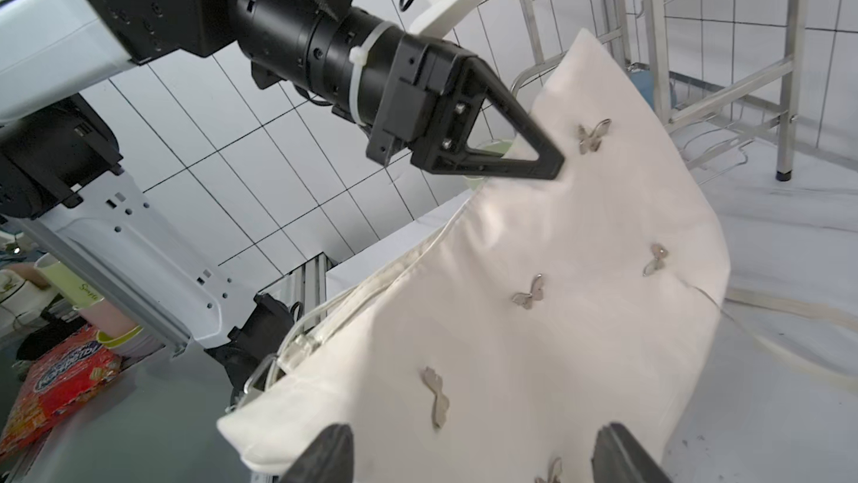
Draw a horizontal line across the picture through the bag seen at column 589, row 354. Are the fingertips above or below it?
Below.
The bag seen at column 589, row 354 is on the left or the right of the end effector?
Right.
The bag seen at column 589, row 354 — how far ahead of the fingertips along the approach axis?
Approx. 0.123 meters.
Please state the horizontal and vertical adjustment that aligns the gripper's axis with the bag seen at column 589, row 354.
0.070 meters to the right; 0.093 meters down.
